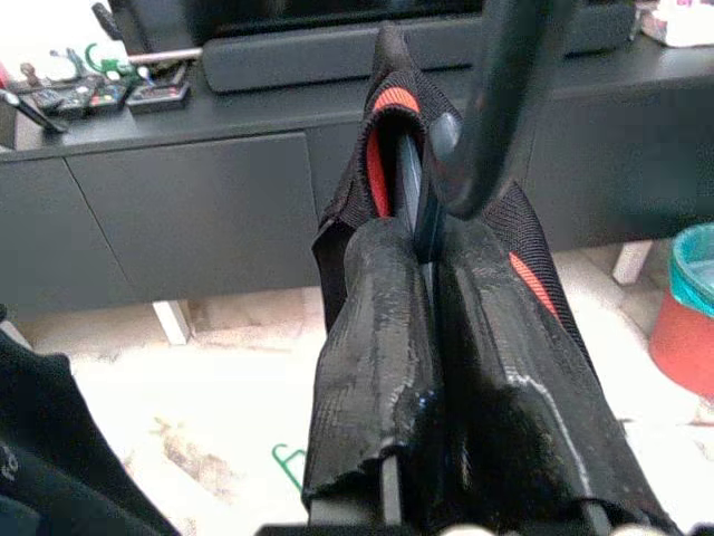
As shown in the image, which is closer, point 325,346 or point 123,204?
point 325,346

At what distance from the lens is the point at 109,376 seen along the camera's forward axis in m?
0.979

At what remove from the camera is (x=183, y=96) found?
763mm

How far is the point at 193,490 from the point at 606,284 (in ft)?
3.182

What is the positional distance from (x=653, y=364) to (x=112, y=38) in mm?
1252

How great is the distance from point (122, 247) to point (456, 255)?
2.740 feet

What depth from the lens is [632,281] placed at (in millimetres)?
1044

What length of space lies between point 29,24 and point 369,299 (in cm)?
116.1

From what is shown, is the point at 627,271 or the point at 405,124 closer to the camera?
the point at 405,124

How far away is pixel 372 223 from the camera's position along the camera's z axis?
8.6 centimetres

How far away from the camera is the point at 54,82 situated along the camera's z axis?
2.992 feet

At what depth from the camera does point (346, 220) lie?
0.372ft

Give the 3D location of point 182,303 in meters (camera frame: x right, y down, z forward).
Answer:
(-0.419, 0.097, 1.069)

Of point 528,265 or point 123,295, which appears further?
point 123,295

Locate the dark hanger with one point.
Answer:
(491, 101)

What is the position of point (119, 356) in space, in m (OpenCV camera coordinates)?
(-0.543, 0.215, 1.020)

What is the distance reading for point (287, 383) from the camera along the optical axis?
0.923 meters

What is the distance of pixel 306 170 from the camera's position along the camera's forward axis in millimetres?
716
